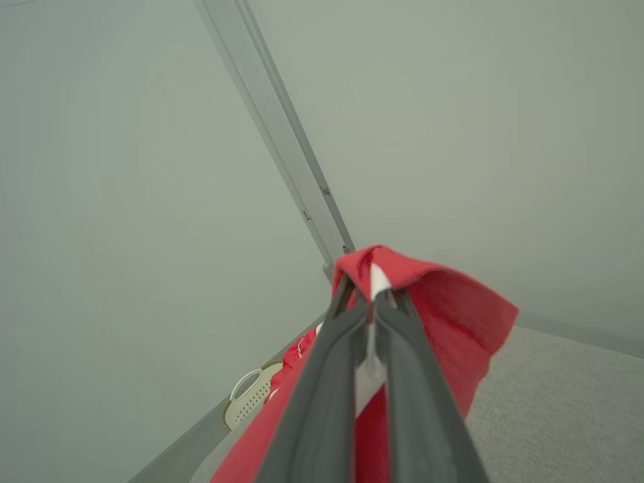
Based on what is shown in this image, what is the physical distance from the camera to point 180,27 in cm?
73.9

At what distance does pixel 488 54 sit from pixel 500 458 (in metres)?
0.494

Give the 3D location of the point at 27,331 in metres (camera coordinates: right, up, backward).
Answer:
(-0.553, -0.168, -0.663)

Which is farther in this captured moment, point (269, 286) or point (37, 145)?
point (269, 286)

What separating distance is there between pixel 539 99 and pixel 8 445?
1095 mm

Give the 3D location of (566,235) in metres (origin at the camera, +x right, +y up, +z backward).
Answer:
(0.373, 0.009, -0.464)

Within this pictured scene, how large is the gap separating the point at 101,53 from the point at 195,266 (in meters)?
0.468

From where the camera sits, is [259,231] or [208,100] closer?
[208,100]

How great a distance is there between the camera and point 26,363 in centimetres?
66.6

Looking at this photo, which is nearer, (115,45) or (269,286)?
(115,45)

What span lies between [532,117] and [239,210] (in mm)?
656

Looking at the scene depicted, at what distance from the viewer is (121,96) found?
703 mm

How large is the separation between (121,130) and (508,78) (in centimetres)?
71.9

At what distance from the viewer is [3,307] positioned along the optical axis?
644 mm

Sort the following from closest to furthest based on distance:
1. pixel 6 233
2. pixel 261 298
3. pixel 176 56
pixel 6 233, pixel 176 56, pixel 261 298

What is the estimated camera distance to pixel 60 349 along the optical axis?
0.688 metres

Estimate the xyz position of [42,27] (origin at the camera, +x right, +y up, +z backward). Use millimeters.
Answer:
(-506, 389, -624)

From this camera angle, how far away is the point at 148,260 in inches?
29.80

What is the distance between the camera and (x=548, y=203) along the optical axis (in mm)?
462

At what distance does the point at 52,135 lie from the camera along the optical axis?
0.654m

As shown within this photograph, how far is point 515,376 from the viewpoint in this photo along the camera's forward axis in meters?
0.376

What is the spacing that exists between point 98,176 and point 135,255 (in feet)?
0.571

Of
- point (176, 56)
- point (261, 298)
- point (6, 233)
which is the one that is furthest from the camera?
point (261, 298)
